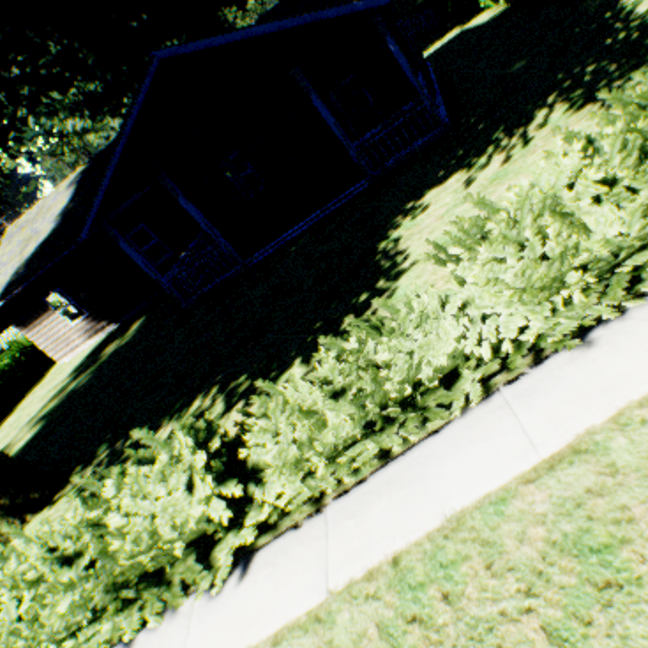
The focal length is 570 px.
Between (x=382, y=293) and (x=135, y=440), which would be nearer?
(x=382, y=293)

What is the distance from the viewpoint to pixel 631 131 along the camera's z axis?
488 cm

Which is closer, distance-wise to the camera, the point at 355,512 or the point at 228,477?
the point at 355,512

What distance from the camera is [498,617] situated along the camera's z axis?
12.2 feet

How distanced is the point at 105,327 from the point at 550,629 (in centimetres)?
2551

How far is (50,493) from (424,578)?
10844 mm

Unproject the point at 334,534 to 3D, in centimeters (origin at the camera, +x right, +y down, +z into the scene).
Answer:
(13, 208, 562)

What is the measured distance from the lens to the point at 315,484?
242 inches

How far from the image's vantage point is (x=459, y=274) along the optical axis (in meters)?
5.99

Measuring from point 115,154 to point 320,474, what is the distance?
43.7ft

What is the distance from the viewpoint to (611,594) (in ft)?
10.8

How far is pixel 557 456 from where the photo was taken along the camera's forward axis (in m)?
4.38

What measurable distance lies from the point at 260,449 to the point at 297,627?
187 cm

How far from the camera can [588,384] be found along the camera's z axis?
4.73 m

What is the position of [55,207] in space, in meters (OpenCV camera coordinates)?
(-11.50, -5.10, 27.36)

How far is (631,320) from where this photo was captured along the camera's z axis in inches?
195

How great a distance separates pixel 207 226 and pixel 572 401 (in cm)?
1481

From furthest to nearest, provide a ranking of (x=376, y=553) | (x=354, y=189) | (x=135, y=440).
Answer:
(x=354, y=189)
(x=135, y=440)
(x=376, y=553)

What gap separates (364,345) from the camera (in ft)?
21.0

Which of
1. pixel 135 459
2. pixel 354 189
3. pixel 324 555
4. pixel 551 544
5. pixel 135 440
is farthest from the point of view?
pixel 354 189

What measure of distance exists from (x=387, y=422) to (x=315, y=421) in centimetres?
80

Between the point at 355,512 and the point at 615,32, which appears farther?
the point at 615,32

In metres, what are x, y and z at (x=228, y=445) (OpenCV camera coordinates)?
(-1.05, 1.42, 6.80)
